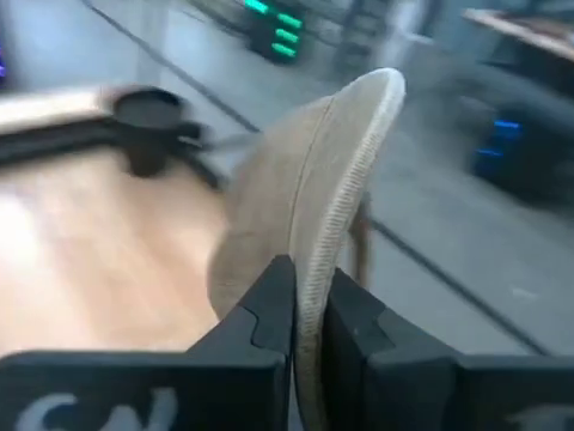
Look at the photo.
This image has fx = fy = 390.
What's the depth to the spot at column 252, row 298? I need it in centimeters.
7.7cm

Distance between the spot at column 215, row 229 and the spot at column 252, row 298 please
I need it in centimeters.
46.4cm

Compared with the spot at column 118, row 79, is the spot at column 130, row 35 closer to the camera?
no

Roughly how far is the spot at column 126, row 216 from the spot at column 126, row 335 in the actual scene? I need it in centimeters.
18.3cm

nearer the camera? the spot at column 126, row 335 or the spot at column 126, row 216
the spot at column 126, row 335

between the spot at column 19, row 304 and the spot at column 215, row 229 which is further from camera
the spot at column 215, row 229

